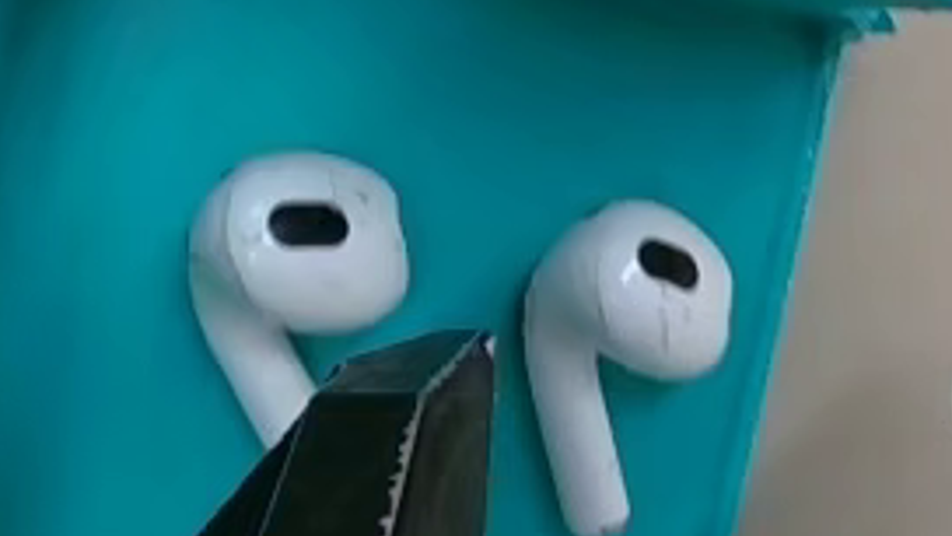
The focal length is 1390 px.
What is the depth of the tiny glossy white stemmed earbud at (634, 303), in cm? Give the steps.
True size ~ 2.4 cm
Opposite edges: (548, 457), (681, 219)
Size in the image = sqrt((681 - 548)**2 + (457 - 219)**2) = 273 px
Depth = focal length * true size / size in the image = 1390 * 2.4 / 273 = 12.2 cm
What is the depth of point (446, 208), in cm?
12.2
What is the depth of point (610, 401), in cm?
12.7
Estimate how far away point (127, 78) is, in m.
0.114
